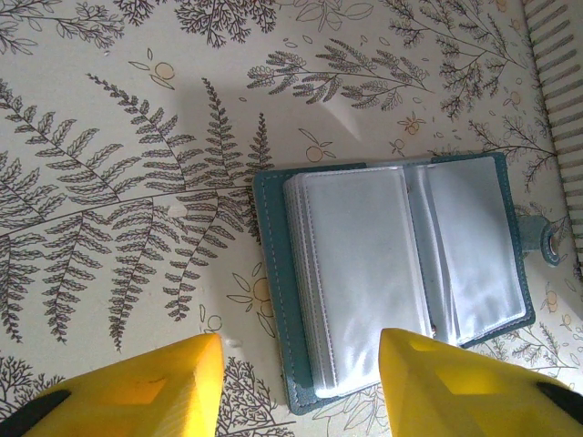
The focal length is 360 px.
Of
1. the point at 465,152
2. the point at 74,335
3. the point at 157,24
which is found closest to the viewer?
the point at 74,335

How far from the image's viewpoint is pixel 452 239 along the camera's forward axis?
18.6 centimetres

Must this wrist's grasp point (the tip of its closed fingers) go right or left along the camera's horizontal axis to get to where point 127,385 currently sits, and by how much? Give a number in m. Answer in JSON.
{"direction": "left", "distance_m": 0.036}

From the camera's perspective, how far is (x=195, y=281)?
14.1 cm

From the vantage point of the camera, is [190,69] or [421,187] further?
[421,187]

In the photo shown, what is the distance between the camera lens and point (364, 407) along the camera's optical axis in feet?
0.541

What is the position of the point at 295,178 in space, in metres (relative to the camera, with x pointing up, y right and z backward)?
(0.017, 0.000, -0.148)

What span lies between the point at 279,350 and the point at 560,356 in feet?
0.632

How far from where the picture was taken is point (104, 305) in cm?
12.8

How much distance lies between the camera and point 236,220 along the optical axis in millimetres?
151

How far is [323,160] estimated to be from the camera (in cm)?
17.1

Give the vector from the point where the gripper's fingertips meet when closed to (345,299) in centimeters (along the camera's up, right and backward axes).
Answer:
(0.0, 2.0, -5.7)

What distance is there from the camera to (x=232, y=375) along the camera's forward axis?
0.142 metres

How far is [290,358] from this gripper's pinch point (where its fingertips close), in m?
0.059

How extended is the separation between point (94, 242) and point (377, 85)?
154 mm

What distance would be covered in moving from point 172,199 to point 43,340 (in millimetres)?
65

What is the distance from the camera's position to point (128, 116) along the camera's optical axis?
13.8 cm

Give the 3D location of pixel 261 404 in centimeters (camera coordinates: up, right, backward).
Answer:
(-7.7, -1.4, -14.6)

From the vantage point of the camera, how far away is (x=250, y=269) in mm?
151

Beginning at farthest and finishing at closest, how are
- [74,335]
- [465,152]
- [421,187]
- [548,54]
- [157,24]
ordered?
[548,54] > [465,152] > [421,187] > [157,24] > [74,335]

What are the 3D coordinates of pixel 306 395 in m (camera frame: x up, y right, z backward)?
(-0.074, 0.005, -0.149)

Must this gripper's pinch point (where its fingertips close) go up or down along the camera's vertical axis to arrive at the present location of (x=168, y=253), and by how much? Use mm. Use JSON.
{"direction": "up", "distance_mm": 21}

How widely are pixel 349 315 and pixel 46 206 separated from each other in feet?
0.404

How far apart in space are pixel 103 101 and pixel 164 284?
0.243 feet

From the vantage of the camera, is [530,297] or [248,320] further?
[530,297]

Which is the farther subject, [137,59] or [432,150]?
[432,150]

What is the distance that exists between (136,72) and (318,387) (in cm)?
14.8
